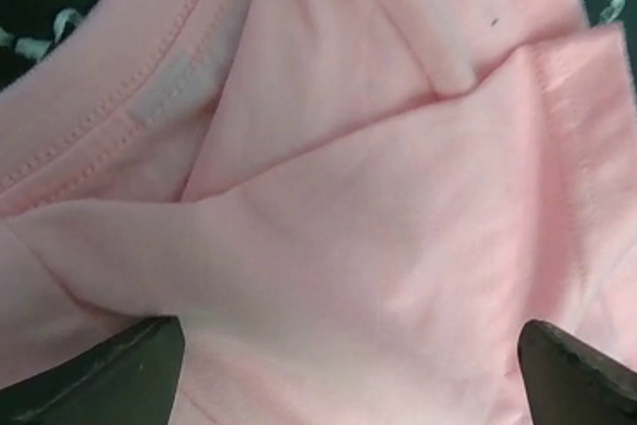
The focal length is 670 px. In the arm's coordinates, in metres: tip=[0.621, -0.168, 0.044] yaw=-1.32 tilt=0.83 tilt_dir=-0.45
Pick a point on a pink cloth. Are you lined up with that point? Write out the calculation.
Pink cloth: at (411, 180)
Going straight down, the gripper lands at: (316, 317)
Gap right in the picture: about 0.030 m
Gap up in the picture: about 0.030 m
Picture right, in the arm's axes = (cos(yaw), sin(yaw)) = (cos(-1.32), sin(-1.32)) = (0.248, -0.969)
Picture up, in the arm's axes = (-sin(yaw), cos(yaw)) = (0.969, 0.248)
Move = gap right * picture right + gap up * picture up = 0.030 * (0.248, -0.969) + 0.030 * (0.969, 0.248) = (0.037, -0.022) m
Goal = tip + move = (0.621, -0.168) + (0.037, -0.022) = (0.658, -0.190) m
Distance to move = sqrt(0.037^2 + (-0.022)^2) = 0.043 m
Lined up (within 0.02 m)? 0.043 >= 0.02, so no
